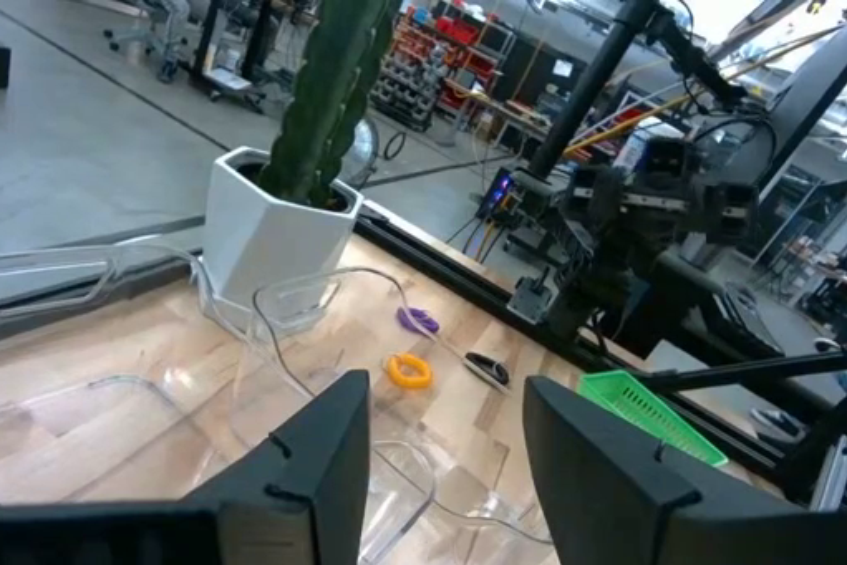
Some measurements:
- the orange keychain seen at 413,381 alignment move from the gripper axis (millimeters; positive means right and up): (-5, -164)
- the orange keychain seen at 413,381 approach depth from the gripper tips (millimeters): 313
